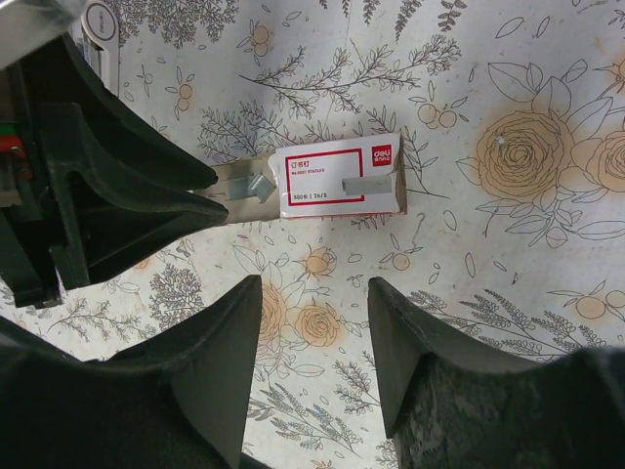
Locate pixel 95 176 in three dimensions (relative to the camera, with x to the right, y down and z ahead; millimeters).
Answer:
(-63, -18, 109)

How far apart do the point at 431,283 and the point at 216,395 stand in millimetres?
144

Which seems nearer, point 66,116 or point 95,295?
point 66,116

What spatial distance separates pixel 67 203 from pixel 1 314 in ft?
1.097

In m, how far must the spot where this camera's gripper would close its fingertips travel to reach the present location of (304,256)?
0.078

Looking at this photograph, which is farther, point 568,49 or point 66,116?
point 568,49

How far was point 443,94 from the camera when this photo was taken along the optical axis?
0.607ft

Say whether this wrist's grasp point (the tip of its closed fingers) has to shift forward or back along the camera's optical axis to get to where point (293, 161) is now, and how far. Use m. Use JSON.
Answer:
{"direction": "forward", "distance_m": 0.057}

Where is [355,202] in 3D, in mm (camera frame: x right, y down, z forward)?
(20, -18, 196)

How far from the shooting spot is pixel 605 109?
0.162 meters

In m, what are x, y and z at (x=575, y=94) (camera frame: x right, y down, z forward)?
(0.113, -0.063, 0.165)

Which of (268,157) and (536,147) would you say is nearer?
(536,147)

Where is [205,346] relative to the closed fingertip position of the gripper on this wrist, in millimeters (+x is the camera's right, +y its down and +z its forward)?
(-22, 4, -70)

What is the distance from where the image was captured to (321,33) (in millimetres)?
202

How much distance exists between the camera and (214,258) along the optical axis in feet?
0.824

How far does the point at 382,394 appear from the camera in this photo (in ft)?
0.390

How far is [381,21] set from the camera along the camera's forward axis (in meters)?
0.191

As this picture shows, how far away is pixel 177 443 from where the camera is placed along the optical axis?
65 millimetres

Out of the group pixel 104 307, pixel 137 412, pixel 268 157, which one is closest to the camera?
pixel 137 412

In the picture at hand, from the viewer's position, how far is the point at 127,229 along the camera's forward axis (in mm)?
173

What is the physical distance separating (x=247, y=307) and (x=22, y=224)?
0.080 meters

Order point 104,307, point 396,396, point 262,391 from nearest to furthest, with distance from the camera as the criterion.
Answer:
1. point 396,396
2. point 262,391
3. point 104,307

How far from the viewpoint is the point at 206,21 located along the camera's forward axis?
0.744ft

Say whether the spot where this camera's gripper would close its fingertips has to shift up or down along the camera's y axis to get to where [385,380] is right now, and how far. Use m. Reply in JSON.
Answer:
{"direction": "down", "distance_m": 0.023}

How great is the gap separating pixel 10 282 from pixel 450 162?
194 millimetres

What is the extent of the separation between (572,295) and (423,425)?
14.5cm

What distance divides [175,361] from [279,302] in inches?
6.68
